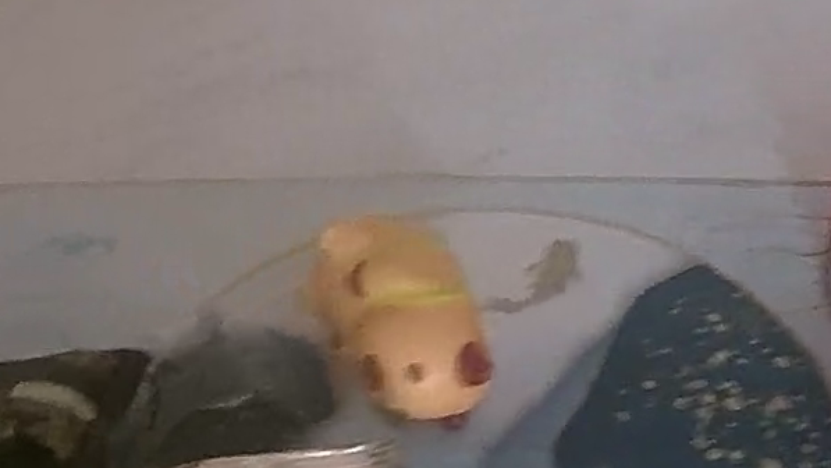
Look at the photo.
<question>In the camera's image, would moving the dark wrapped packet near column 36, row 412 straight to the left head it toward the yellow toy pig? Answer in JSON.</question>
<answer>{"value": "no"}</answer>
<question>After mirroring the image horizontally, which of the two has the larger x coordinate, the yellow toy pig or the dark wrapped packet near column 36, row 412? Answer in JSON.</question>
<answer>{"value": "the dark wrapped packet"}</answer>
